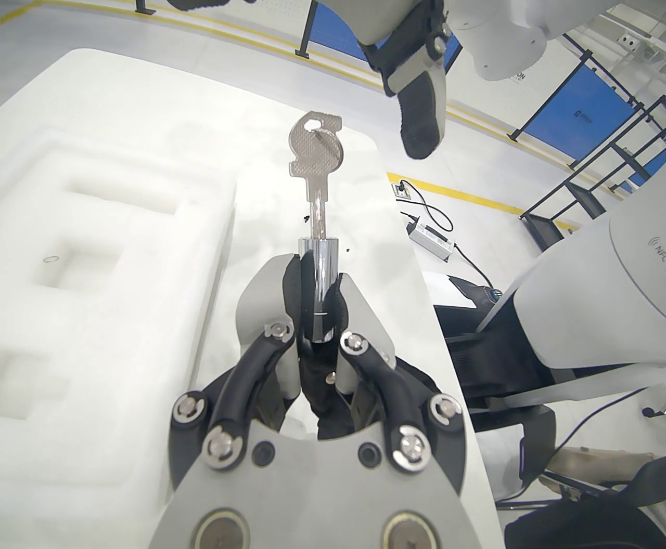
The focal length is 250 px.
Looking at point (x=327, y=95) and the lock cylinder at (x=317, y=250), the camera sits closer to the lock cylinder at (x=317, y=250).
The distance from the camera to the key at (x=315, y=151) comes out to 109 mm.
Point (x=250, y=44) has a depth from the camera of 2160 mm.
Seen from the camera, point (x=490, y=158) lies at a depth of 2509 mm.
The scene depth at point (x=545, y=86) is 2546 mm.
Point (x=247, y=245) appears at a camera distance of 295 mm.
